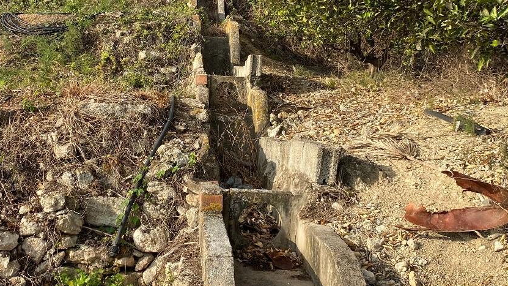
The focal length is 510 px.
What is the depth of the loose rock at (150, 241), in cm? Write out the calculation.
Edge pixels: (132, 238), (169, 238)
Physical span ≈ 32.7 cm
Span in the image = 169 − 132 = 37 px
Depth = focal length × physical span / span in the image = 510 × 32.7 / 37 = 450.7 cm
